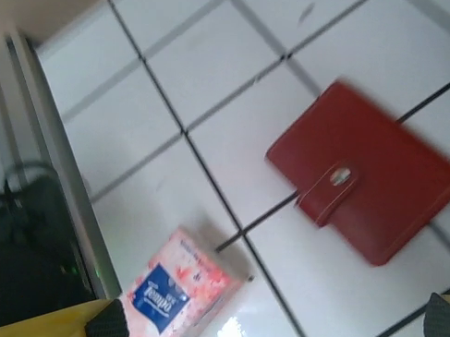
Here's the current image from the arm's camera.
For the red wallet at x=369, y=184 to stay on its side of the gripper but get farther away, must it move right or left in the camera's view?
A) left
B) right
B
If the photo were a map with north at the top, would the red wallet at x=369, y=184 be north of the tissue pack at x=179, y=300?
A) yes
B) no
A
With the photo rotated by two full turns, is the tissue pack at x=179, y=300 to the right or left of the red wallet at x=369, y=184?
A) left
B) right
A
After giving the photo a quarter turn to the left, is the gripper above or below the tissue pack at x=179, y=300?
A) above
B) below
A
